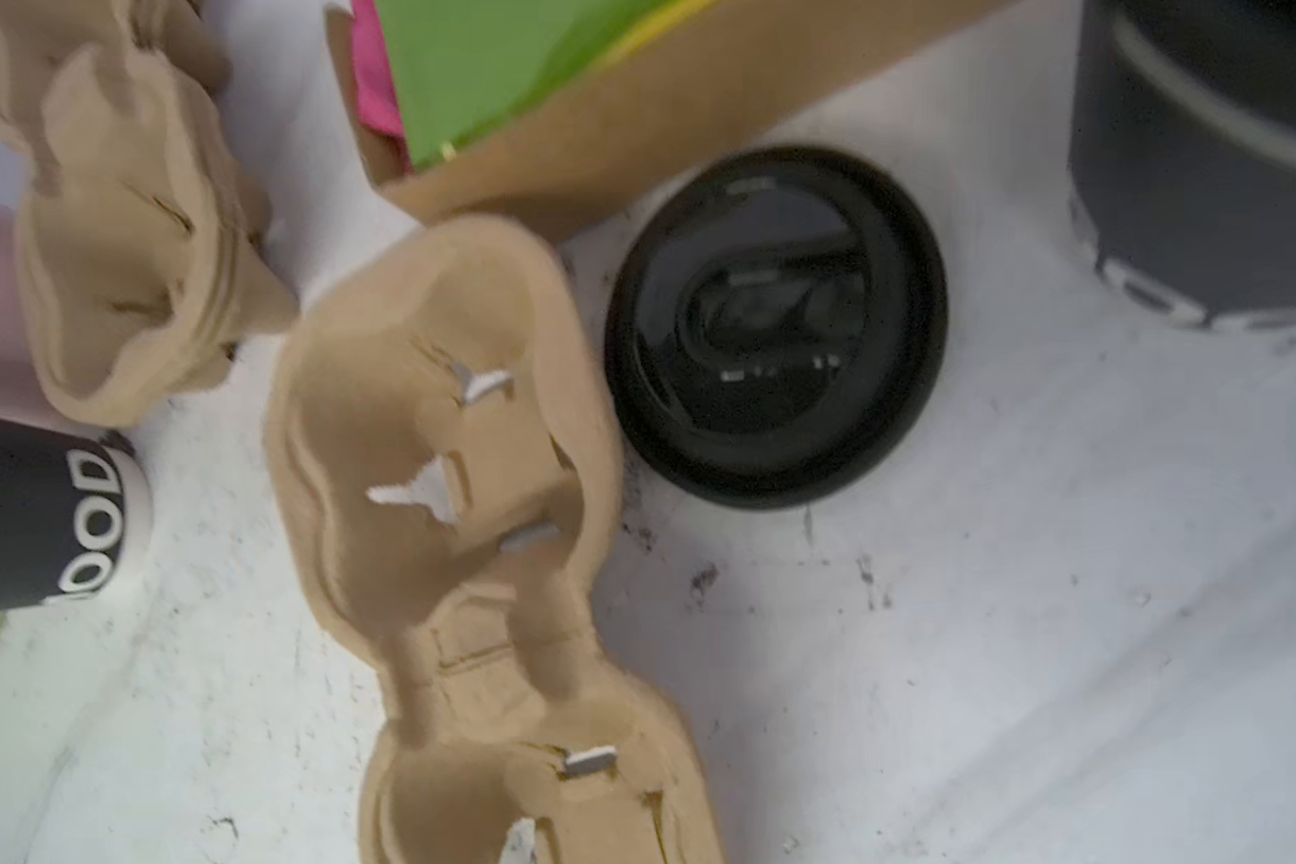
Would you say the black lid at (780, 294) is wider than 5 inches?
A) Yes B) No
B
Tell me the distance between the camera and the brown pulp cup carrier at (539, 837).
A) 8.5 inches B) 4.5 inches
A
